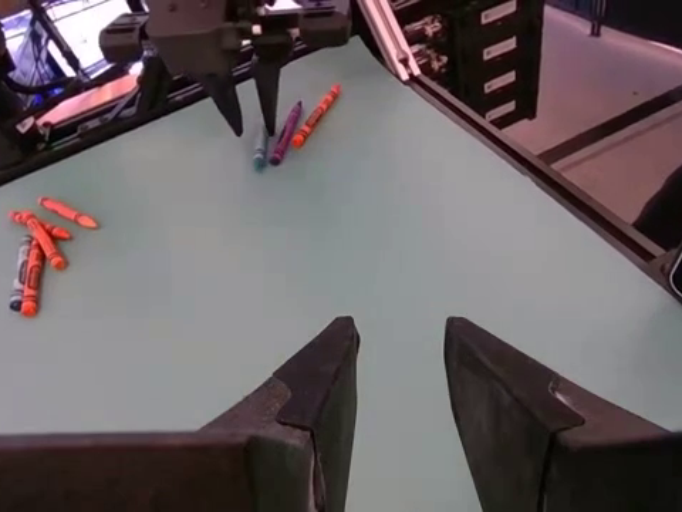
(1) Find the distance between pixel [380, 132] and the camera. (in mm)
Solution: 380 millimetres
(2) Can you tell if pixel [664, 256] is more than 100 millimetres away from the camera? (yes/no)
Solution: yes
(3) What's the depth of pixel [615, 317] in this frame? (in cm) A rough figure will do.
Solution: 22 centimetres
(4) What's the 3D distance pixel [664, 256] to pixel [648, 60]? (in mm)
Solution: 2015 millimetres
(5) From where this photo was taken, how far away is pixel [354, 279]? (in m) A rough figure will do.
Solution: 0.28 metres
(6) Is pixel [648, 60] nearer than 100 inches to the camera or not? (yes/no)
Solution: yes
